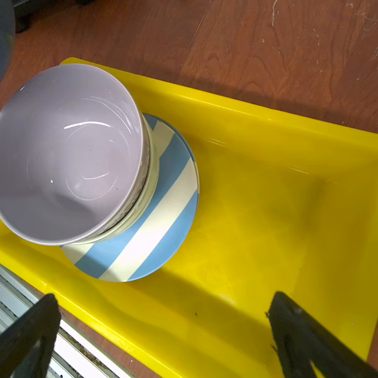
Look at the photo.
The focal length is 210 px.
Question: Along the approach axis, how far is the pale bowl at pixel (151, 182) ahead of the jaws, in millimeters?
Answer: 122

